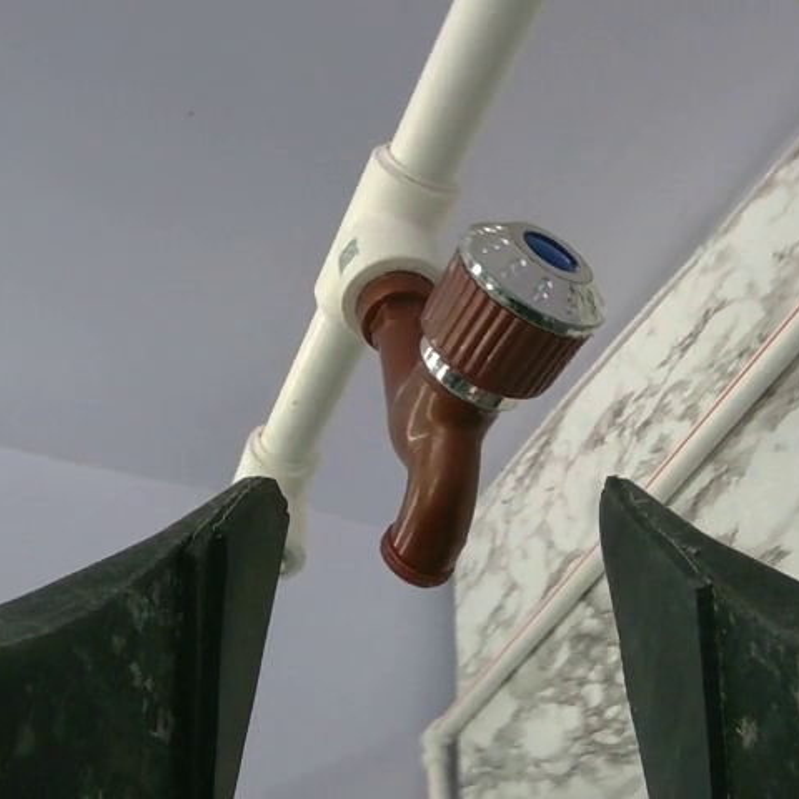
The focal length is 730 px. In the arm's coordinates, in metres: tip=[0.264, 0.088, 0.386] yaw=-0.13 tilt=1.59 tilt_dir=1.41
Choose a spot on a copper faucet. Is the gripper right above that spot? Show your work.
Copper faucet: at (478, 337)
Spot straight below the gripper: right of the image
Offset right in the image ≈ 0.016 m (measured in the arm's xy plane; from this camera angle, the point appears left of the landing spot)
Offset up in the image ≈ 0.033 m
Image right, in the arm's axes = (cos(yaw), sin(yaw)) = (cos(-0.13), sin(-0.13)) = (0.992, -0.130)
Image up, in the arm's axes = (-sin(yaw), cos(yaw)) = (0.130, 0.992)
Move = offset right × image right + offset up × image up = 0.016 × (0.992, -0.130) + 0.033 × (0.130, 0.992) = (0.020, 0.031) m
Target = tip + move = (0.264, 0.088) + (0.020, 0.031) = (0.284, 0.119) m
Distance to move = √(0.020² + 0.031²) = 0.037 m
Lined up (within 0.02 m)? 0.037 ≥ 0.02, so no
